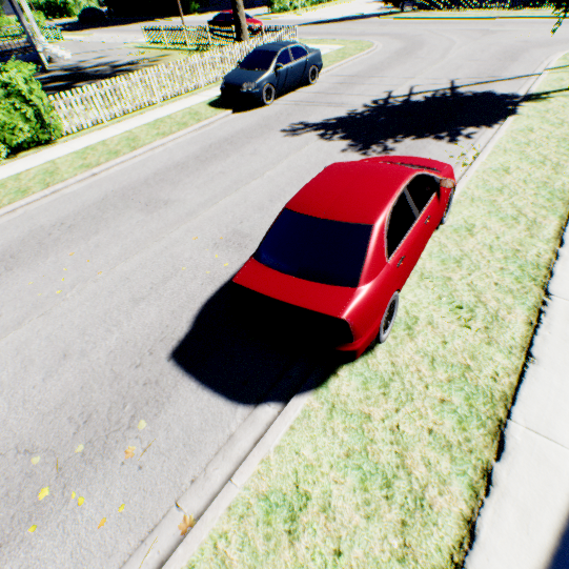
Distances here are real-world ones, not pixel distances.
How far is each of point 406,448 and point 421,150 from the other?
7820 mm

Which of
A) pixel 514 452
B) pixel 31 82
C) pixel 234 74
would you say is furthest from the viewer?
pixel 234 74

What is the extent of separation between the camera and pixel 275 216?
7190mm

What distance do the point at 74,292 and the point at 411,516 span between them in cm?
604

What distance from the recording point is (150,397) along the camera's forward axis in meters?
4.45

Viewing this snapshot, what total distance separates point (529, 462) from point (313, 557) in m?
2.29

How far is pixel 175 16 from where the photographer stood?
45.9m

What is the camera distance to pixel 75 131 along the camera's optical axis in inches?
495

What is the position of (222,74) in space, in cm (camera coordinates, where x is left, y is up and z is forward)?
(297, 1021, 1628)

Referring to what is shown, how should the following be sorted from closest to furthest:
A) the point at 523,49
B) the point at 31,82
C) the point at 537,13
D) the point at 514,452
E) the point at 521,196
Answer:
the point at 514,452 → the point at 521,196 → the point at 31,82 → the point at 523,49 → the point at 537,13

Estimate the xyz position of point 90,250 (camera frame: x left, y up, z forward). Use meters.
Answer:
(3.89, 0.69, 7.00)

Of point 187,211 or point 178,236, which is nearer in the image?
point 178,236

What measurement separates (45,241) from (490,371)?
8.58m

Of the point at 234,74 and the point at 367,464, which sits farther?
the point at 234,74

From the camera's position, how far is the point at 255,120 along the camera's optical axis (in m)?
11.8

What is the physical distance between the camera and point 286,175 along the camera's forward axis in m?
8.51

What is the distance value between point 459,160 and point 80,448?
935 centimetres

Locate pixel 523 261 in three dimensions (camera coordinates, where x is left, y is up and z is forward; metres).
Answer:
(-3.87, 0.38, 5.24)

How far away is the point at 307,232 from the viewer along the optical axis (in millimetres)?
4099

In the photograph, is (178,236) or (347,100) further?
(347,100)

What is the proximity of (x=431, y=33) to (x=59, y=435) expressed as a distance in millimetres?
27057

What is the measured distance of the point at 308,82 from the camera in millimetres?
14259

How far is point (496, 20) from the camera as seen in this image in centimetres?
2204
